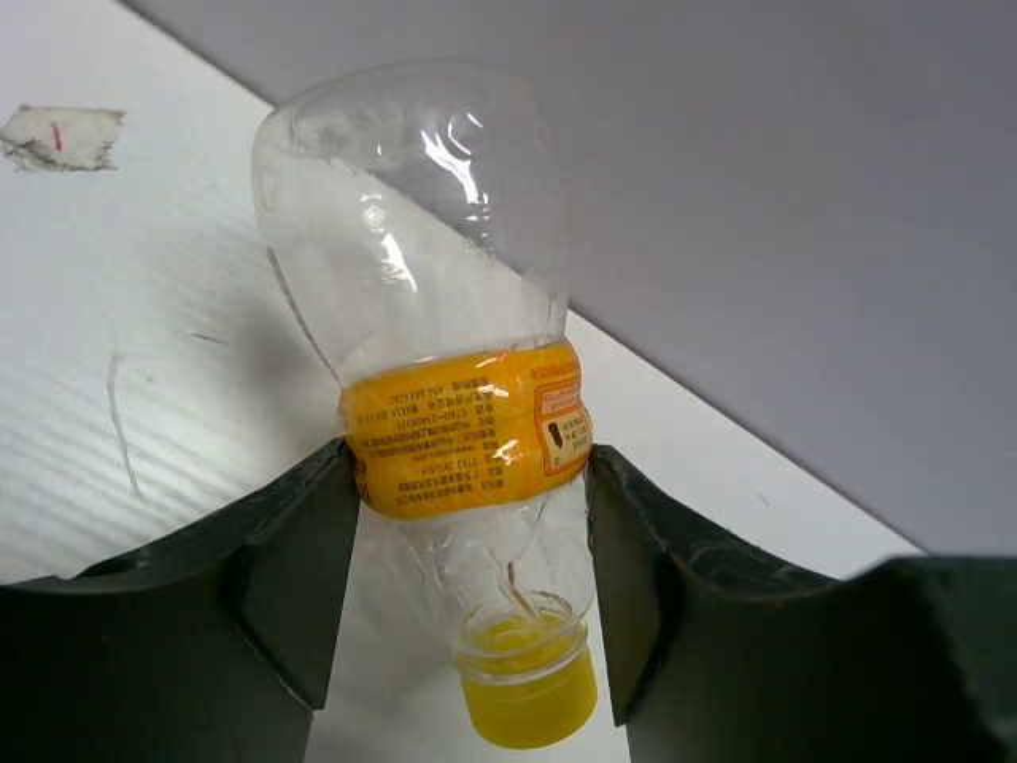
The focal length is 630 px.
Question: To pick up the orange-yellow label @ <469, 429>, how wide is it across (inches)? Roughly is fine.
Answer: approximately 1 in

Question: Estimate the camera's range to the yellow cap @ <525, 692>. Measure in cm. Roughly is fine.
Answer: approximately 13 cm

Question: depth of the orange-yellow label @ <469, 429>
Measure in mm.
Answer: approximately 114 mm

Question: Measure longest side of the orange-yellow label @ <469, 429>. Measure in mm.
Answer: approximately 49 mm

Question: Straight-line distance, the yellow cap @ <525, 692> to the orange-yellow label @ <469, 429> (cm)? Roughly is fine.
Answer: approximately 6 cm

